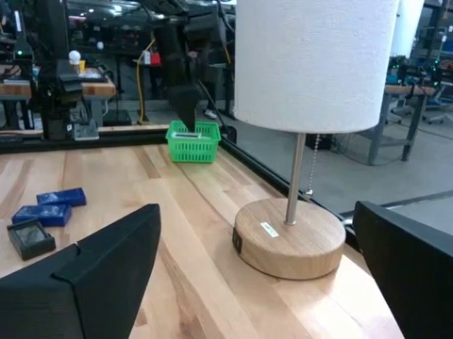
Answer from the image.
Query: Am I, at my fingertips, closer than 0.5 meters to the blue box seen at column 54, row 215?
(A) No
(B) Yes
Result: B
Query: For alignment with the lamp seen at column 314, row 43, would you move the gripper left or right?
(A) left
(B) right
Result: B
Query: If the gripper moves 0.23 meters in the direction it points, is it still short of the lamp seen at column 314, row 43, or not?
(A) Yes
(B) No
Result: B
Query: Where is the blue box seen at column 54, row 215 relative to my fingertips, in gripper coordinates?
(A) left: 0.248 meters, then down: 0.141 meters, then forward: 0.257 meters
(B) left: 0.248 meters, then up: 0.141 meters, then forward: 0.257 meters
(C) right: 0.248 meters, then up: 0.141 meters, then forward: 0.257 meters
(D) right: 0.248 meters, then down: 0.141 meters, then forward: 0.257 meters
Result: A
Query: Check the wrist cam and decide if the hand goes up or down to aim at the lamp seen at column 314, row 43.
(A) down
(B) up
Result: B
